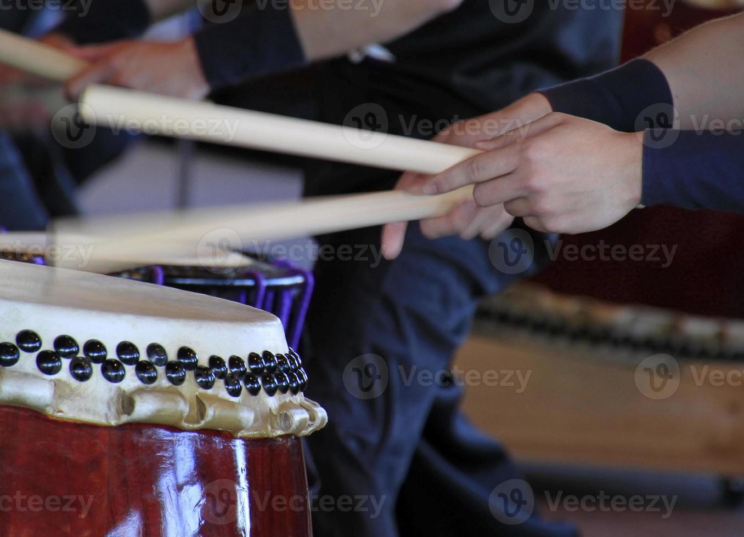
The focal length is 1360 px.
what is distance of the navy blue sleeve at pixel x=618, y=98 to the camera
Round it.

Approximately 0.93 meters.

